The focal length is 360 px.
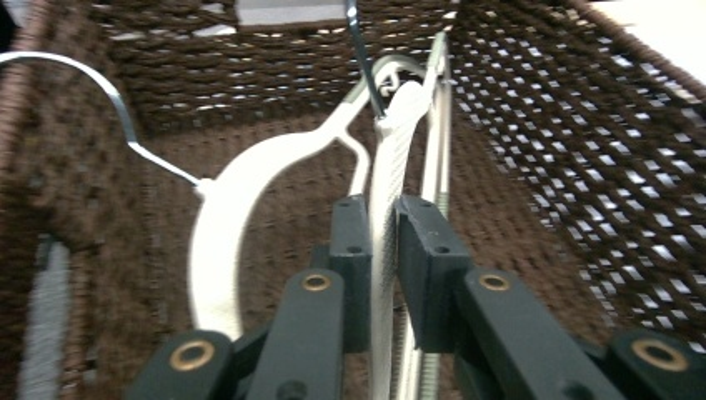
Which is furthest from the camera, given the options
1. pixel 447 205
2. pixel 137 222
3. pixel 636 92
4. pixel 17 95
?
pixel 447 205

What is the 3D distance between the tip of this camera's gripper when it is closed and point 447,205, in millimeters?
148

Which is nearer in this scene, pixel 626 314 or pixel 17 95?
pixel 17 95

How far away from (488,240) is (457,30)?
0.571ft

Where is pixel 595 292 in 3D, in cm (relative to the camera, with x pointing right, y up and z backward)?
(14.9, -5.7, -22.1)

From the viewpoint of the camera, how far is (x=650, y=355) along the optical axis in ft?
0.176

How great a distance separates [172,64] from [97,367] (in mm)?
186

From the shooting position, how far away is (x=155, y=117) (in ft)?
0.843

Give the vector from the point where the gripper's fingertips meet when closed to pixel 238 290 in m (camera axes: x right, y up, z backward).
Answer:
(-0.073, -0.043, -0.088)

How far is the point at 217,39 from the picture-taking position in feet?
0.772

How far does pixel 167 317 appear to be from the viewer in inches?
7.43

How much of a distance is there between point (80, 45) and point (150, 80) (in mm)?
69

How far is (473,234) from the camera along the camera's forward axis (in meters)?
0.240

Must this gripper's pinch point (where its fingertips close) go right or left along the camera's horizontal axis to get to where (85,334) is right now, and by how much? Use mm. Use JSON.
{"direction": "left", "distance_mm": 105}

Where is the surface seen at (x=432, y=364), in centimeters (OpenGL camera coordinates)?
(4.1, -8.5, -18.6)

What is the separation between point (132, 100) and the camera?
9.46 inches

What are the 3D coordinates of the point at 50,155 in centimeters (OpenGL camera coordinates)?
(-10.6, 1.5, -12.5)

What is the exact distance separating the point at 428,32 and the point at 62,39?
0.787ft

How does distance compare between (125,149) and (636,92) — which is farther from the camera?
(125,149)

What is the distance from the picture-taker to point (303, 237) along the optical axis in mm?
226

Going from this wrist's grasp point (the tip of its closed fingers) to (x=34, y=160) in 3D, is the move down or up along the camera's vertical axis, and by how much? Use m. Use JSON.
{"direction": "up", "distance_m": 0.020}

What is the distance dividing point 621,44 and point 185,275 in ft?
0.846

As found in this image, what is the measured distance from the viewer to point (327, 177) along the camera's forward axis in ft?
0.838

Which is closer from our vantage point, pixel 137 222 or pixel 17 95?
pixel 17 95

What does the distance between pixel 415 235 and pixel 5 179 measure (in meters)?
0.115

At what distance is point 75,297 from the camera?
0.132 m

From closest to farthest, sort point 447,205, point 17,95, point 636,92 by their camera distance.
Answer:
point 17,95 < point 636,92 < point 447,205
